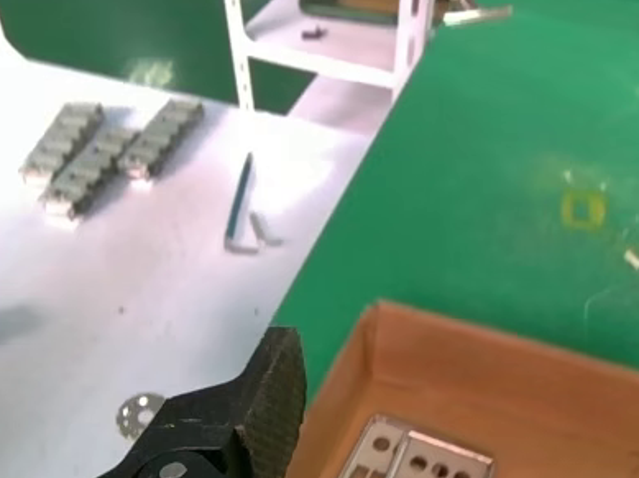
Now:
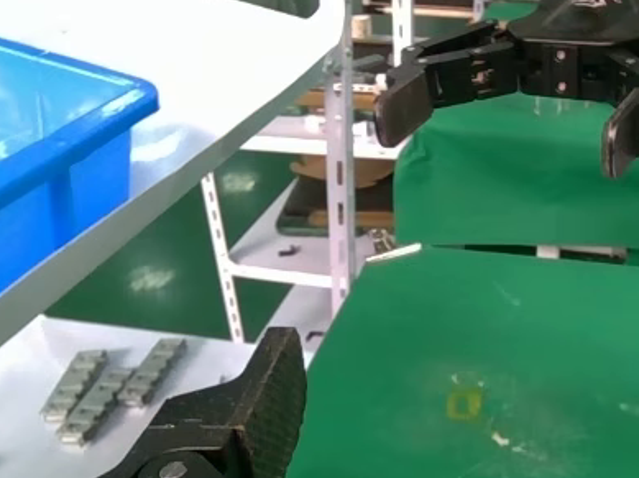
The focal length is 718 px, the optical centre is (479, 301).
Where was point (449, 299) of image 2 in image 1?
[554, 78]
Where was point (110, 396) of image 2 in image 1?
[108, 162]
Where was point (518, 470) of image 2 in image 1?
out of view
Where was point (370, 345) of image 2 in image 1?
[455, 123]
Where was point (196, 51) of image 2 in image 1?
out of view
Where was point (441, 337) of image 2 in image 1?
[547, 123]
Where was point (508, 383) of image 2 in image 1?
out of view
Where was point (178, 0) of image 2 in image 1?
out of view
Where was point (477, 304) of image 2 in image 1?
[590, 88]
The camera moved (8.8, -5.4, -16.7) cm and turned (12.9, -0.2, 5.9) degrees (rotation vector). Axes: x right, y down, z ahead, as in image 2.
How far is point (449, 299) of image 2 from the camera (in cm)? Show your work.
Same point in image 1: (554, 78)
Lens distortion: small
Corrected for the turn = (554, 78) rotated by (-12.9, 0.2, -5.9) degrees = (539, 240)
Disparity in x = 539 - 449 = 90 px
Pixels from centre = 539 - 479 = 60 px
Depth = (focal length * move right - pixels from centre * move ahead) / disparity = (718 * 8.8 - 60 * (-16.7)) / 90 = (6318.4 - (-1002)) / 90 = 7320.4 / 90 = 81.3 cm
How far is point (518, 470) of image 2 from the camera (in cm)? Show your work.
Same point in image 1: out of view, so can't triangulate
Depth by eye ≈ 60.4 cm
